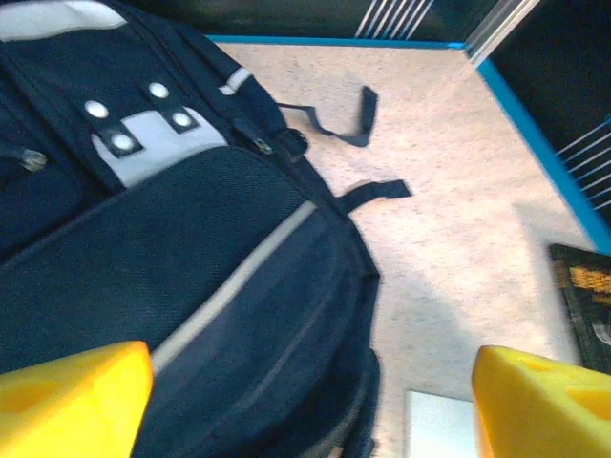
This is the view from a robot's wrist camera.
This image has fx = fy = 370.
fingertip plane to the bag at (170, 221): 7 inches
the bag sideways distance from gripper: left by 4 inches
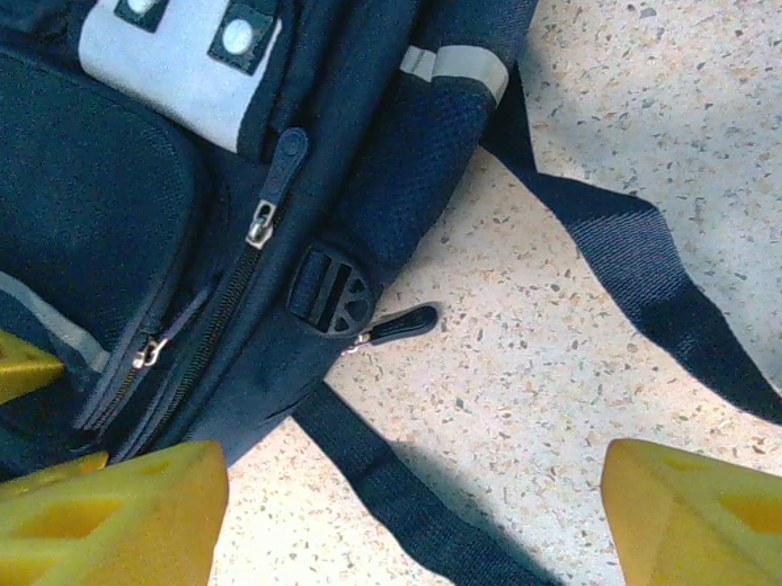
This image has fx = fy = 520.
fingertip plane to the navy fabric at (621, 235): 3 inches
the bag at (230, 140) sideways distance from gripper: left by 3 inches
